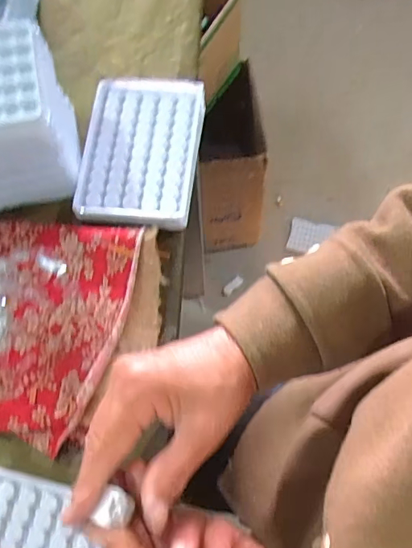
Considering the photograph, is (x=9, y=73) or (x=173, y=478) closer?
(x=173, y=478)

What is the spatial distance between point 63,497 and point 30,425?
0.057 meters

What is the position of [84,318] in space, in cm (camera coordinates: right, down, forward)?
(-9.3, 3.7, 35.6)

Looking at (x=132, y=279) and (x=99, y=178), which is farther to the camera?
(x=99, y=178)

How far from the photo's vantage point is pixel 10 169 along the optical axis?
1.192 ft

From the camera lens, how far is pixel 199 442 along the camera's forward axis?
0.800 feet

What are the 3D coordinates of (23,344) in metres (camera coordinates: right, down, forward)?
(-0.137, 0.056, 0.348)

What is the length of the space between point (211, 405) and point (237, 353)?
37 mm

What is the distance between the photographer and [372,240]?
0.307 metres

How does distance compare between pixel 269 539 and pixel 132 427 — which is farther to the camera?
pixel 269 539

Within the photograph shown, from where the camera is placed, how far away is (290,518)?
330mm

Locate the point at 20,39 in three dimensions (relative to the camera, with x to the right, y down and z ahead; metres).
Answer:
(-0.128, -0.159, 0.352)

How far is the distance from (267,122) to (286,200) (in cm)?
24.7

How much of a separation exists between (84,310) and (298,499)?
0.224m

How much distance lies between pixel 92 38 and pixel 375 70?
1048 millimetres

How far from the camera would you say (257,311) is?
11.33 inches

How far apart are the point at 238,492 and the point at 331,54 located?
112.3cm

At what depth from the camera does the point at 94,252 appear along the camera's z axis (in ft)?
1.227

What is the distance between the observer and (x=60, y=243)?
1.243ft

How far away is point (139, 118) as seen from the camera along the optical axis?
42.1 centimetres

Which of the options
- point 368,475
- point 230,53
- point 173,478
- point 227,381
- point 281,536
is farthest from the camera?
point 230,53

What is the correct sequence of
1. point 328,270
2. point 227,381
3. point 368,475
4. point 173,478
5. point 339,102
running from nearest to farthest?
point 368,475 < point 173,478 < point 227,381 < point 328,270 < point 339,102

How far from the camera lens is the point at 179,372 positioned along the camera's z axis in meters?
0.248
